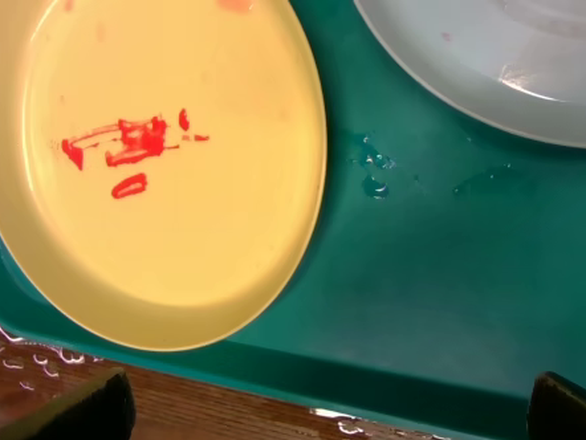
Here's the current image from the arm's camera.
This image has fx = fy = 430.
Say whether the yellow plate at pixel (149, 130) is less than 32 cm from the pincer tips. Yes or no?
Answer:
yes
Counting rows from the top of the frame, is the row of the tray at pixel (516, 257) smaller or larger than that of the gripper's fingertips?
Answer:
The row number is smaller for the tray at pixel (516, 257).
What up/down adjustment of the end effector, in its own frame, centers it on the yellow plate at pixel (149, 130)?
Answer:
The gripper should go 3.3 cm up.
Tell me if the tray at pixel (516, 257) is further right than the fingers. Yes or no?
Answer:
yes
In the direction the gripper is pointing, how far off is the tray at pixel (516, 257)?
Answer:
7.5 cm along the approach axis.
